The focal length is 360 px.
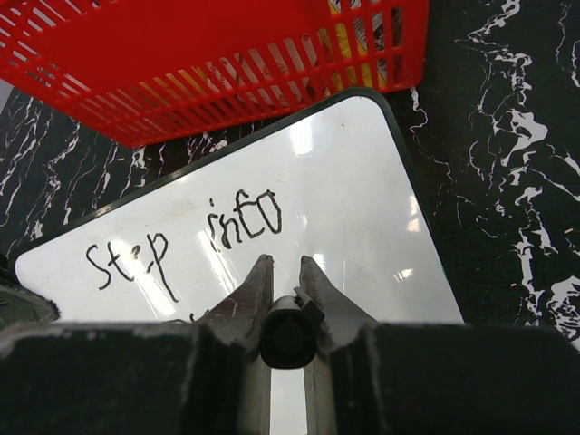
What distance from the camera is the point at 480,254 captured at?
0.278 m

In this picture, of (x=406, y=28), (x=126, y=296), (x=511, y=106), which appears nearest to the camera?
(x=126, y=296)

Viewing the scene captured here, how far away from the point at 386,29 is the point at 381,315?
0.221m

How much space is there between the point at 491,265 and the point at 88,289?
0.996 ft

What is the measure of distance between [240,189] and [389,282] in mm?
108

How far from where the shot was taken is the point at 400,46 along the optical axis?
0.300 meters

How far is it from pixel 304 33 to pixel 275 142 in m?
0.132

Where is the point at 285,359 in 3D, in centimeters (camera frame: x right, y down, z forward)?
(-0.2, 3.4, 8.6)

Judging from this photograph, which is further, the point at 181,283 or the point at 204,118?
the point at 204,118

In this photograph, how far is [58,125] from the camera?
0.583 meters

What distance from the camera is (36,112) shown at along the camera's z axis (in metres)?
0.626

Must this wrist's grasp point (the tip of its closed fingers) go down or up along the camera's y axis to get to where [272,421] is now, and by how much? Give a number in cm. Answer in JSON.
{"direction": "down", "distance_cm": 12.5}

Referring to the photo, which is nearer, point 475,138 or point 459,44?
point 475,138

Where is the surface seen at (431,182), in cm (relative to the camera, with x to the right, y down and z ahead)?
(12.3, -3.5, 31.5)

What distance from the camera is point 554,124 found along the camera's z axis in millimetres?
295

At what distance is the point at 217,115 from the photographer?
15.53 inches

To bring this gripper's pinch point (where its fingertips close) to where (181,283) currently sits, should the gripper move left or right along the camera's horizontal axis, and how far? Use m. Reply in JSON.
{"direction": "left", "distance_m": 0.075}

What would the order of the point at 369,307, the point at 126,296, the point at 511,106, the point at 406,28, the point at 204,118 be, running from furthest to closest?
the point at 204,118 → the point at 511,106 → the point at 406,28 → the point at 126,296 → the point at 369,307

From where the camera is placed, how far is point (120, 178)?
1.556 feet

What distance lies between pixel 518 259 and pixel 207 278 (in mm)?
230

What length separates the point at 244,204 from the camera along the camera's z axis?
0.732 ft

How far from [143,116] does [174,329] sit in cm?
42.0

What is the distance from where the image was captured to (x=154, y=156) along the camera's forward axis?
464 mm

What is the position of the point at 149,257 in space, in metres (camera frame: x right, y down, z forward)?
(-0.099, 0.025, 0.243)

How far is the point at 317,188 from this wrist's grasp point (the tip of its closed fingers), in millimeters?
76

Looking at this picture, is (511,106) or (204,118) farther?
(204,118)

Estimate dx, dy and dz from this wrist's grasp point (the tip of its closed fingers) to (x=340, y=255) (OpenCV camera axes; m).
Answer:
(0.030, 0.001, 0.070)
